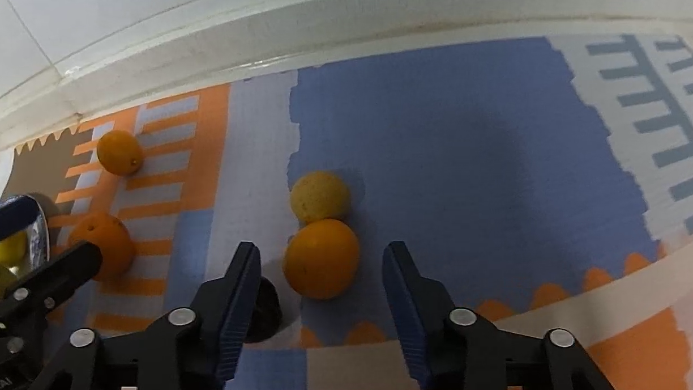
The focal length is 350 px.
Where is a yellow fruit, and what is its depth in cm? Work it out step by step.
Position in the image: (319, 196)
Opposite edges: (289, 200), (350, 193)
Size in the image = sqrt((350 - 289)^2 + (200 - 193)^2) = 61 px
True size ≈ 2.9 cm
Depth = focal length * true size / size in the image = 350 * 2.9 / 61 = 16.6 cm
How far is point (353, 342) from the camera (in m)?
0.132
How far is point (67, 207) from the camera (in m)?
0.221
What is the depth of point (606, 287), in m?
0.113
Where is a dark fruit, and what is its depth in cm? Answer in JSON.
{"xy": [266, 311], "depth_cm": 12.9}
